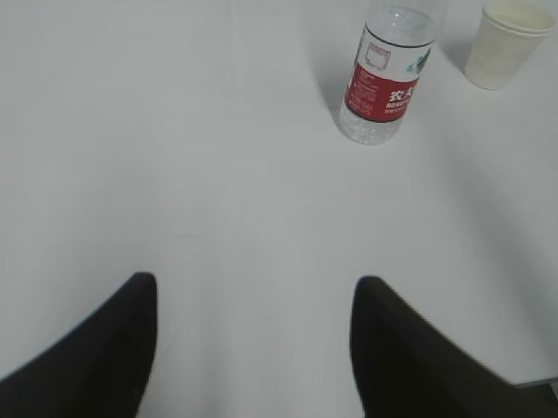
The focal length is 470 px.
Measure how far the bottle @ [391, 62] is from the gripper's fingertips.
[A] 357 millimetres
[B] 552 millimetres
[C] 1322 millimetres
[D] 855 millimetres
A
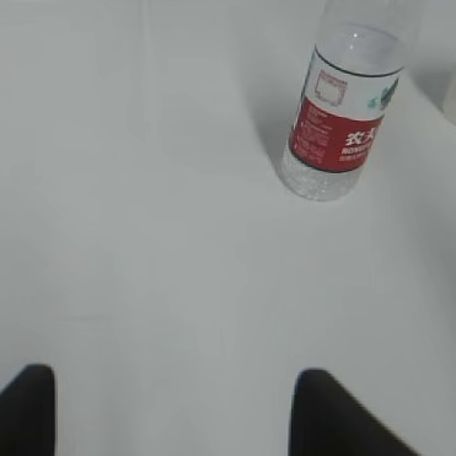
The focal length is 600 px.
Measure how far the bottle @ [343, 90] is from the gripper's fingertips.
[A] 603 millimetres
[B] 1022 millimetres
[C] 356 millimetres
C
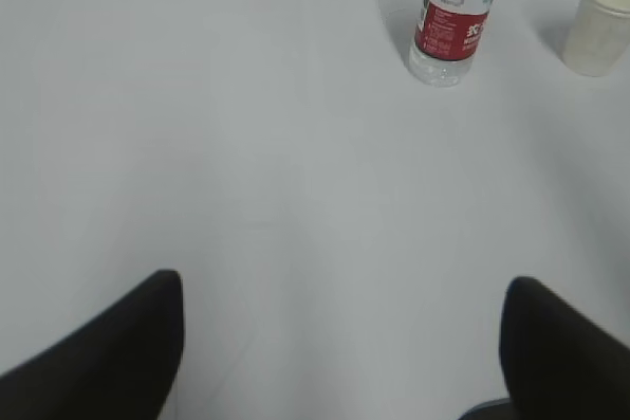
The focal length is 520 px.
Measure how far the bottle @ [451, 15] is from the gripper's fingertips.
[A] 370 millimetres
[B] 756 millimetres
A
